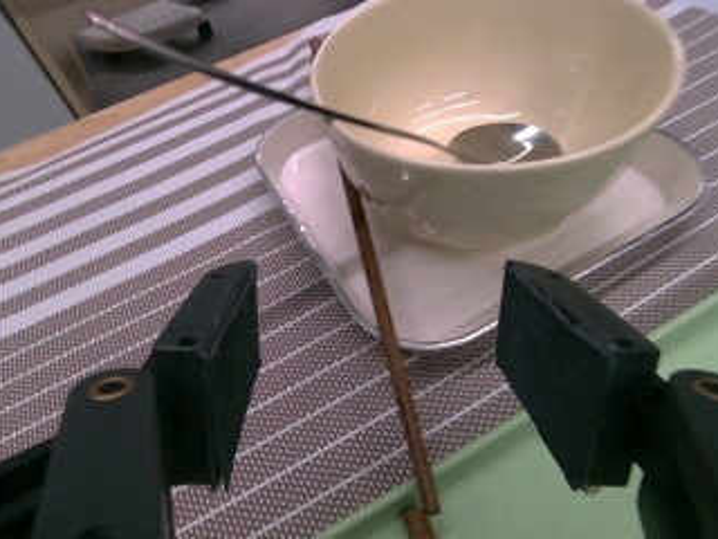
### Which object has the greater depth, the thin brown chopstick near [389, 337] or the white square plate near [638, 192]? Answer in a sentence.
For the thin brown chopstick near [389, 337] versus the white square plate near [638, 192], the deeper object is the white square plate.

### Which is at less depth: the surface at [609, 448] or the surface at [146, 185]? Answer in a sentence.
Looking at the surface at [609, 448] and the surface at [146, 185], what sits nearer the lens is the surface at [609, 448].

### What is the Euclidean distance between the surface at [609, 448] and the white square plate near [638, 192]? Round it. Answer in a sentence.
Measured point to point, the surface at [609, 448] and the white square plate near [638, 192] are 18 cm apart.

### In this photo, does the surface at [346, 122] lie less than 40 cm from the point the shot was taken from? (Y/N)
Y

